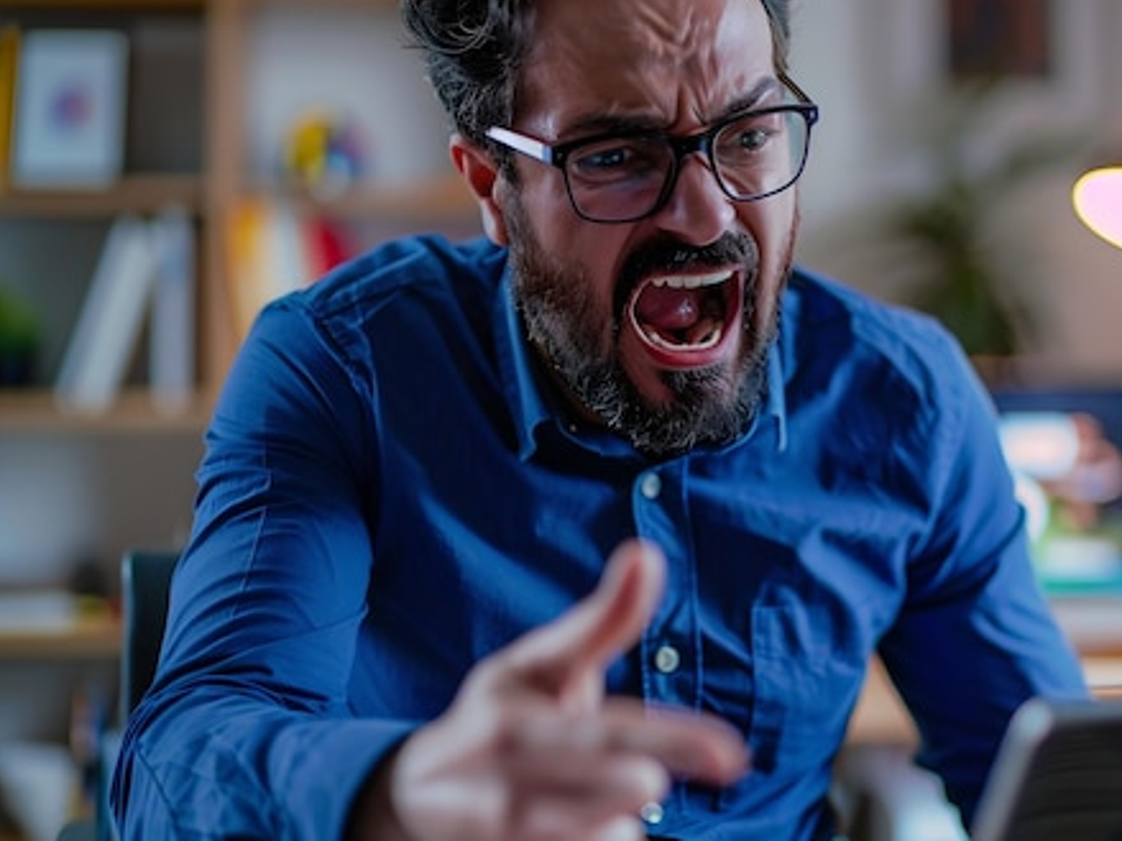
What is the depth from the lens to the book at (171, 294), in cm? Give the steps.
Opposite edges: (172, 206), (171, 408)
Actual size across the line of sight ~ 38.0 cm
Apparent size = sqrt((172 - 171)**2 + (408 - 206)**2) = 202 px
Focal length ~ 1950 px
Depth = focal length * actual size / apparent size = 1950 * 38.0 / 202 = 366.8 cm
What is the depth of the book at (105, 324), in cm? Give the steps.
Opposite edges: (146, 219), (78, 408)
Actual size across the line of sight ~ 37.7 cm
Apparent size = sqrt((146 - 78)**2 + (408 - 219)**2) = 201 px
Depth = focal length * actual size / apparent size = 1950 * 37.7 / 201 = 365.7 cm
